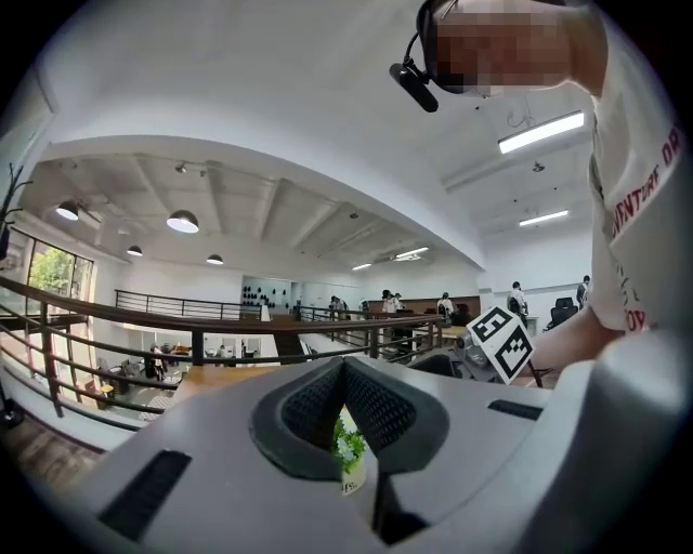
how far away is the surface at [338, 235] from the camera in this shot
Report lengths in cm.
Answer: The surface at [338, 235] sits about 547.1 cm away.
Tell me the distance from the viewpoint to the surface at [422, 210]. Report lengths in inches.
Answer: Looks like 81.3 in.
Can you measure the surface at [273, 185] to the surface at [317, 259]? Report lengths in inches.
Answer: I get 147.6 in.
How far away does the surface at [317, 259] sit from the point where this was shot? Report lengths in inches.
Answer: It's 264.6 in away.
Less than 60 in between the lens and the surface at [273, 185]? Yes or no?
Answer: no
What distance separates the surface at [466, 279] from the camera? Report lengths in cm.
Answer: I'd estimate 459.7 cm.
